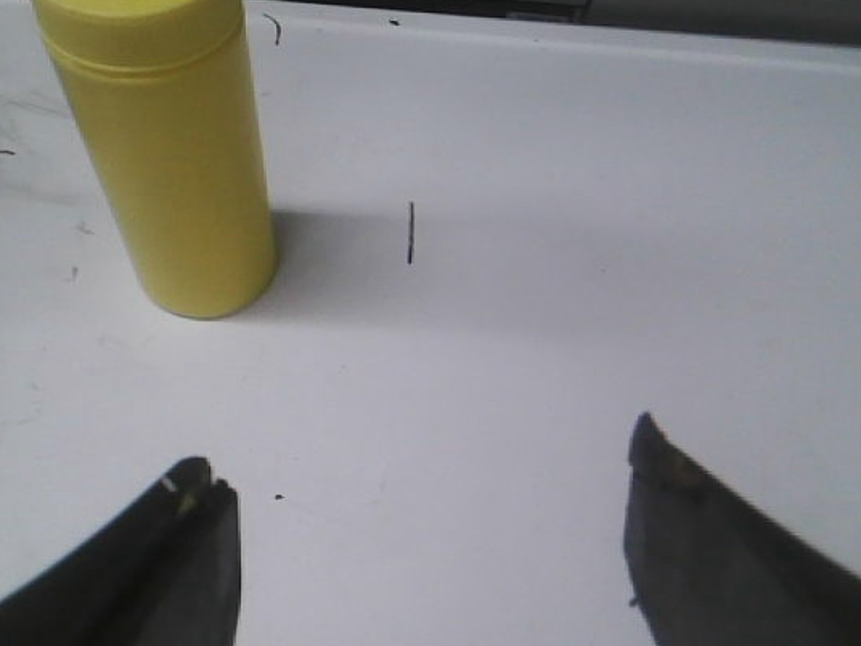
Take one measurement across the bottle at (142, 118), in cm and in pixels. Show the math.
Real size ≈ 5.8 cm
Endpoints: (81, 131), (253, 96)
Size in the image = √((253 - 81)² + (131 - 96)²) = 176 px
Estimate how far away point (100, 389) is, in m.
0.333
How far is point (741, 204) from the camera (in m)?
0.420
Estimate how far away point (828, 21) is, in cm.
49.1
